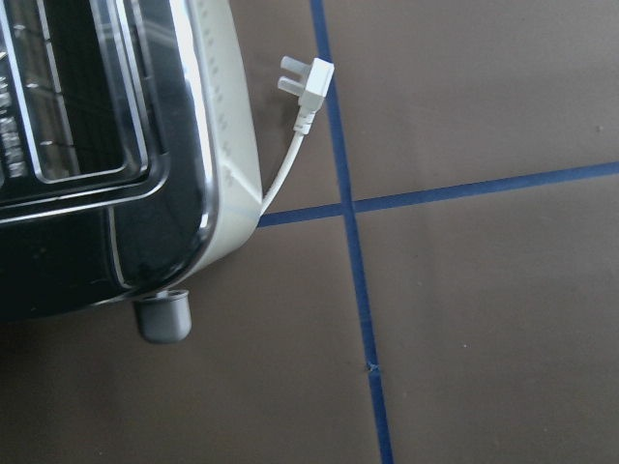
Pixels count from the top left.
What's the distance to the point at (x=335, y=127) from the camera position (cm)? 35.8cm
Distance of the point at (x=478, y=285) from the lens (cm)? 36.5cm
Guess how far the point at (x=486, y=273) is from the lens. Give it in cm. 36.5cm
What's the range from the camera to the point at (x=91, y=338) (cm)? 37.1cm
